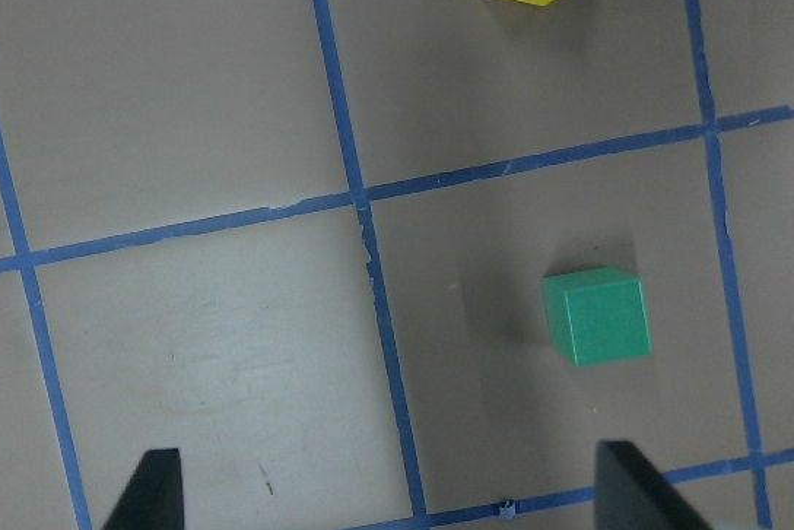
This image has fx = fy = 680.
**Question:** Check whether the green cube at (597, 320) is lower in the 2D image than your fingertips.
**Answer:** No

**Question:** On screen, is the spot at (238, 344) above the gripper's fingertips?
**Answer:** Yes

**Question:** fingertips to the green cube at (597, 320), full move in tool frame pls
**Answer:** Right 0.152 m, then down 0.037 m, then forward 0.261 m

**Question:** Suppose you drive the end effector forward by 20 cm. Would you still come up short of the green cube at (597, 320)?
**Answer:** Yes

